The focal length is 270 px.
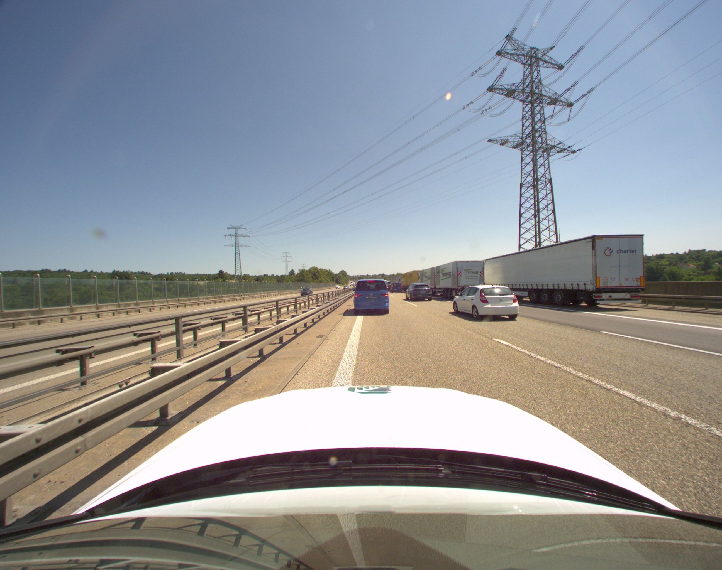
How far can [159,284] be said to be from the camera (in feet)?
102

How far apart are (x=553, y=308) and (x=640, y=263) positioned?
4417 mm

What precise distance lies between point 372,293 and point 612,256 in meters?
12.4

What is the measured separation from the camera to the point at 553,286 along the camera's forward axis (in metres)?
17.6

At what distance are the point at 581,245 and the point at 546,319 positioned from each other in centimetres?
736

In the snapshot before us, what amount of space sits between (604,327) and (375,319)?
26.6 ft

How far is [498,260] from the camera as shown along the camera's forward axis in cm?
2497

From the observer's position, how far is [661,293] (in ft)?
51.2

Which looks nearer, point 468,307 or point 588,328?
point 588,328

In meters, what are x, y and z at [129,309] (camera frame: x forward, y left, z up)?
(25.38, 22.25, -2.46)

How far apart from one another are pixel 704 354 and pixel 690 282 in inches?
535

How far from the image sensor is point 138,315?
83.8 ft

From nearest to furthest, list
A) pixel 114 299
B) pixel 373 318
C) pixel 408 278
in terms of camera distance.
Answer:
pixel 373 318 → pixel 114 299 → pixel 408 278

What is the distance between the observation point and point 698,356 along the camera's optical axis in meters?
5.33

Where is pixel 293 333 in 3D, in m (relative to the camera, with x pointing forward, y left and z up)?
(8.21, 2.20, -1.52)

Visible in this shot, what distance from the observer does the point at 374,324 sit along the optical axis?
10734 mm

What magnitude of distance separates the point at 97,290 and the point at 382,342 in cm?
2905

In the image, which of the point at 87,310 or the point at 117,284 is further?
the point at 117,284

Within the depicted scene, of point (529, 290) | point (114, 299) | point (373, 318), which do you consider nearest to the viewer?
point (373, 318)

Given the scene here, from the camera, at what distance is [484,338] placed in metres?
7.45

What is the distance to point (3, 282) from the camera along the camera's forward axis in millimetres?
17587

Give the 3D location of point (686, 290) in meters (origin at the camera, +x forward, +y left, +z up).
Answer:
(14.39, -17.06, -0.37)

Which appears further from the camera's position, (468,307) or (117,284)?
(117,284)
